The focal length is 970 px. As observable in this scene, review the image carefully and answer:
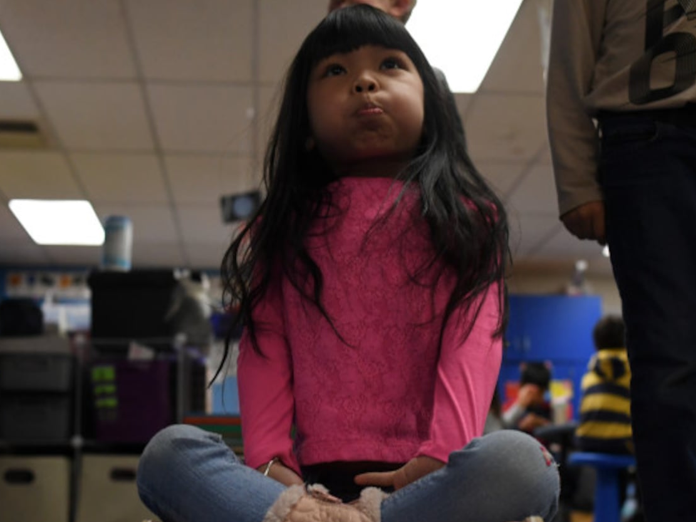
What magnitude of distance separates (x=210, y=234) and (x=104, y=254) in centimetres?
317

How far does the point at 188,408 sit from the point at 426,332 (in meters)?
2.95

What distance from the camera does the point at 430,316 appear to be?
1121 mm

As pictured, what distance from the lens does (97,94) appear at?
4.91 metres

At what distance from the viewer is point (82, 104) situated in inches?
198

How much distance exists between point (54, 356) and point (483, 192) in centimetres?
302

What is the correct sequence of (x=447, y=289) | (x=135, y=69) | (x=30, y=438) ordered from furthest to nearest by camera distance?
(x=135, y=69), (x=30, y=438), (x=447, y=289)

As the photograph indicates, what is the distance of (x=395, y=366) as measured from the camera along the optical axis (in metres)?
1.10

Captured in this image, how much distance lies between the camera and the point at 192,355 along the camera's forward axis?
3.97 meters

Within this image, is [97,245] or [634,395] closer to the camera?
[634,395]

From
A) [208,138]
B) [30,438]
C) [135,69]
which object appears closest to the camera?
[30,438]

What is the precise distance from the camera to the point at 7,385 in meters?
3.88

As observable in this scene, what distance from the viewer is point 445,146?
4.03ft

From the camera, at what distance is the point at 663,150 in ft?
4.11

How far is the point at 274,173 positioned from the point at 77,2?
3011 mm

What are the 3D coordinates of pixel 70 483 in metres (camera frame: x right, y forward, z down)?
(-1.08, 3.87, 0.87)

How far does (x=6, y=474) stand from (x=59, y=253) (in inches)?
177

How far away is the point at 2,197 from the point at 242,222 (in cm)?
557

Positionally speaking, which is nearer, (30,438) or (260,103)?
(30,438)

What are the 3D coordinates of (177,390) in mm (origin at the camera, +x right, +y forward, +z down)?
(-671, 3878, 512)

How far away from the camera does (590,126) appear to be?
4.51 ft

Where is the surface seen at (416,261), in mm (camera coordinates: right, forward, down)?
(82, 1149, 0)
